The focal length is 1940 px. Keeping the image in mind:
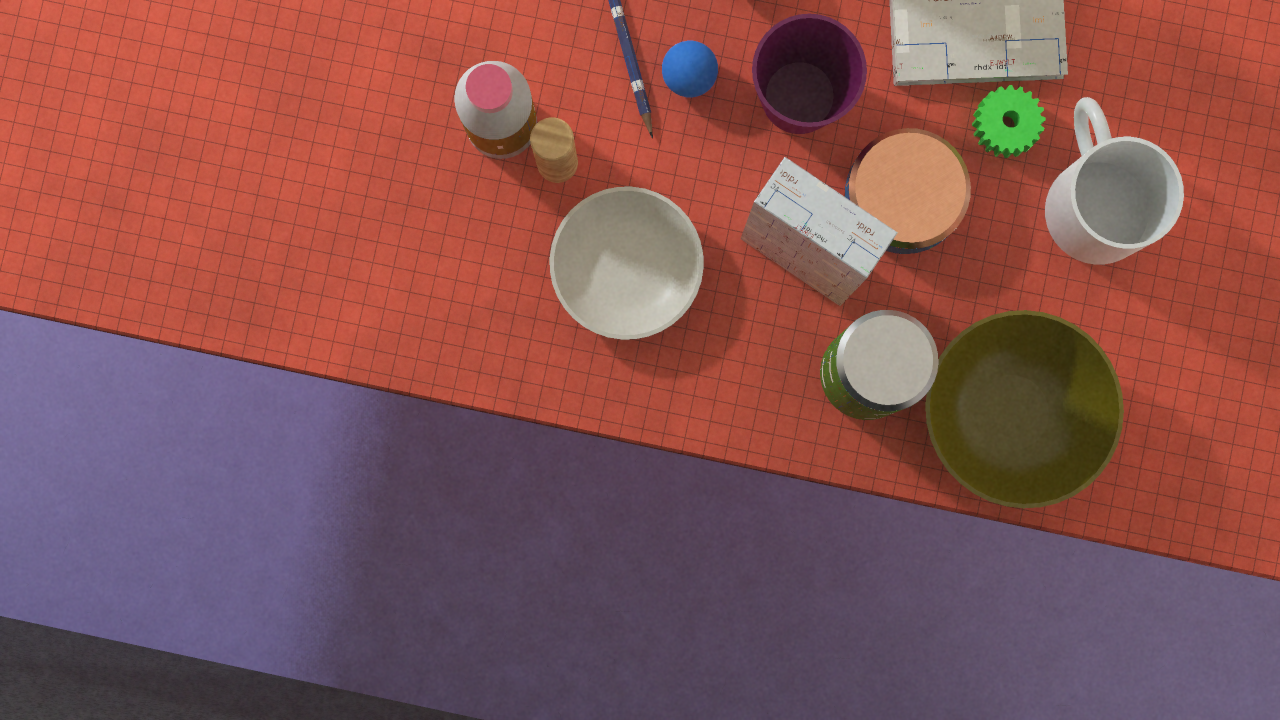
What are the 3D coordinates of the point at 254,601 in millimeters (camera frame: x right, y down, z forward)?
(-411, 257, 2070)

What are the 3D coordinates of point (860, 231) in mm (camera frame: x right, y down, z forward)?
(138, -80, 1215)

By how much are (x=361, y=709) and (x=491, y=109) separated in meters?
0.856

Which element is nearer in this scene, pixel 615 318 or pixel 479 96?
pixel 479 96

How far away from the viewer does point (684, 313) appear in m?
1.376

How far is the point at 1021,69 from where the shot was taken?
4.511 feet

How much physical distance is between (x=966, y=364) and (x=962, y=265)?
7.3 centimetres

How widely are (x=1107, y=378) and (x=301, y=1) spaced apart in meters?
0.627

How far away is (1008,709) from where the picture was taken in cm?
206.1

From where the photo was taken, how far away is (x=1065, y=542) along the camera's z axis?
207.5cm

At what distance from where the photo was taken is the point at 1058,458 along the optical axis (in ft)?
4.447

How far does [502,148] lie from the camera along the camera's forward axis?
134.7cm

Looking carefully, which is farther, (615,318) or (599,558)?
(599,558)

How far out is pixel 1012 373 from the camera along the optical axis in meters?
1.369

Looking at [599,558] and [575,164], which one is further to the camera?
[599,558]

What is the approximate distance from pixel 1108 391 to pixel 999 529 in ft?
2.505

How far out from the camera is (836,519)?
2077 millimetres
